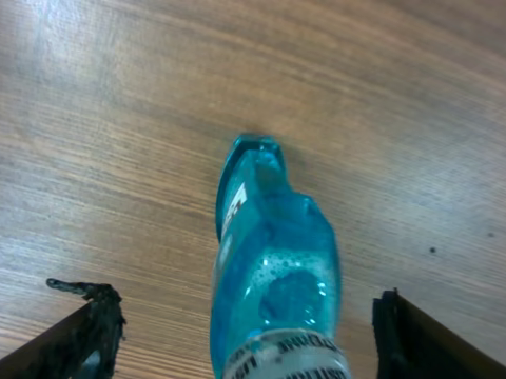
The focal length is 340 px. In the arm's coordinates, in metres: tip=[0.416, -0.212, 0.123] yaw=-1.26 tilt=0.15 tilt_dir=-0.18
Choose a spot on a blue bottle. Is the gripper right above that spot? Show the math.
Blue bottle: at (276, 275)
Where the gripper would land: (235, 177)
Error right in the picture ≈ 0.007 m
Error up in the picture ≈ 0.012 m (measured parallel to the ground, though from here the point appears below the landing spot)
Picture right, in the arm's axes = (cos(yaw), sin(yaw)) = (cos(-1.26), sin(-1.26)) = (0.306, -0.952)
Picture up, in the arm's axes = (-sin(yaw), cos(yaw)) = (0.952, 0.306)
Move = error right × picture right + error up × picture up = 0.007 × (0.306, -0.952) + 0.012 × (0.952, 0.306) = (0.014, -0.003) m
Goal = tip + move = (0.416, -0.212) + (0.014, -0.003) = (0.430, -0.215) m
Length of the move = √(0.014² + (-0.003)²) = 0.014 m
Lined up (within 0.02 m)? 0.014 < 0.02, so yes
